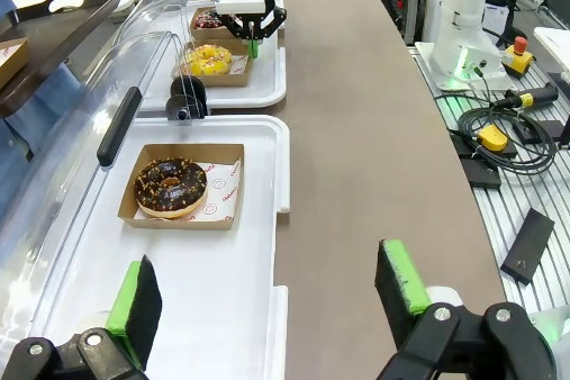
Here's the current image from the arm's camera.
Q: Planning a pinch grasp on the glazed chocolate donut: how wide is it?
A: 8.9 cm.
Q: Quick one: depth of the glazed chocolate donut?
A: 49.8 cm.
